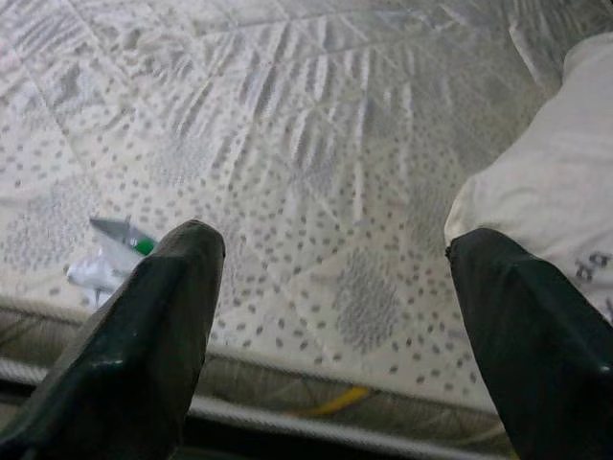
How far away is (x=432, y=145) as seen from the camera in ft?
1.832

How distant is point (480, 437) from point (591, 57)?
610 mm

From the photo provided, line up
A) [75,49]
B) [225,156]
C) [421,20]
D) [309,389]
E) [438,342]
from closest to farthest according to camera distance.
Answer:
[309,389] → [438,342] → [225,156] → [75,49] → [421,20]

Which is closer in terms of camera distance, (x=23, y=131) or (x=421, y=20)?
(x=23, y=131)

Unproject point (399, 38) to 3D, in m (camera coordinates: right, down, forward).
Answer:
(0.165, -0.341, 0.705)

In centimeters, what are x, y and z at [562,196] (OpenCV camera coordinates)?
(25.6, -3.0, 39.1)

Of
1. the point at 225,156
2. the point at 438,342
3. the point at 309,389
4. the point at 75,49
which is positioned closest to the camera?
the point at 309,389

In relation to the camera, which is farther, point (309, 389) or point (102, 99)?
point (102, 99)

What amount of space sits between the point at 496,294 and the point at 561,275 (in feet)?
0.040

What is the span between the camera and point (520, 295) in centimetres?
7.1

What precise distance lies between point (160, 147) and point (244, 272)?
185 millimetres

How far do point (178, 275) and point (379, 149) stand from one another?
48.6cm

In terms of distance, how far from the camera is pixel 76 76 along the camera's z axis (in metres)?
0.480

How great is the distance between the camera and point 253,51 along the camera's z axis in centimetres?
58.3

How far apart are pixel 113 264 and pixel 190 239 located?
28.8cm

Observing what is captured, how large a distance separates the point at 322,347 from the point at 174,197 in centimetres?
21.7

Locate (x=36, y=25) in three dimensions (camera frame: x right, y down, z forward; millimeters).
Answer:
(-362, -267, 515)

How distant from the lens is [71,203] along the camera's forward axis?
384 millimetres

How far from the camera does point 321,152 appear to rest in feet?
1.632

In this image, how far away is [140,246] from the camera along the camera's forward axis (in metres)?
0.352

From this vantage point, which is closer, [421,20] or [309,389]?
[309,389]

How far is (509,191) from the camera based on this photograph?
413 mm

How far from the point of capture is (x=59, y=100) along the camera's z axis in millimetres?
454
